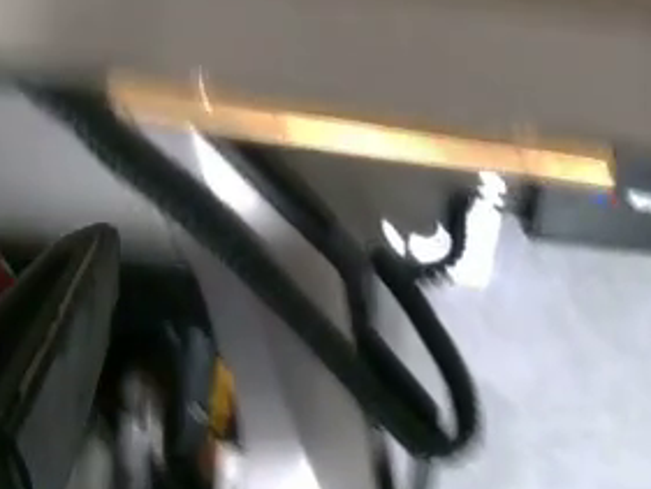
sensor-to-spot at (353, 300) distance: 0.50 metres
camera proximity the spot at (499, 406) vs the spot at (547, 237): The spot at (547, 237)
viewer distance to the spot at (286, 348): 0.49 metres
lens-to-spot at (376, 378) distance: 0.52 metres
